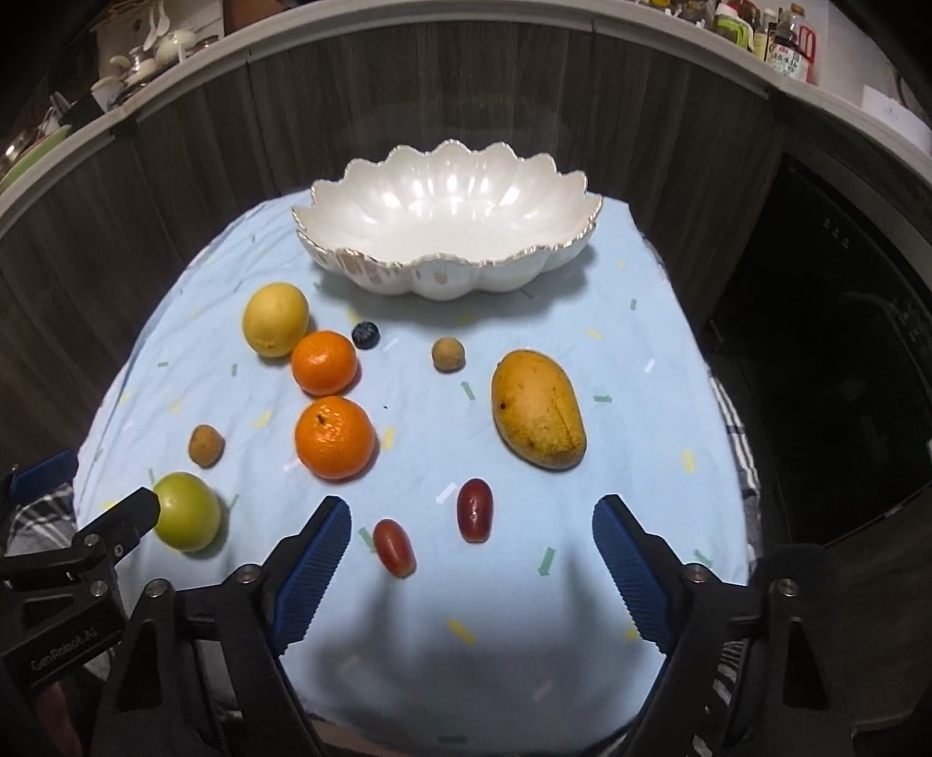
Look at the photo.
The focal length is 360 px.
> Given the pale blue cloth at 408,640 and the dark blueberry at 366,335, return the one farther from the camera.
dark blueberry
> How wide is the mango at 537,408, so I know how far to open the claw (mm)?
49
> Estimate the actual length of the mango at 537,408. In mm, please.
74
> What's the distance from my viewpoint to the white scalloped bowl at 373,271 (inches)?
9.0
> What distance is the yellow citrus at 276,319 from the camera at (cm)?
22.2
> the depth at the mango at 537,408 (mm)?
191
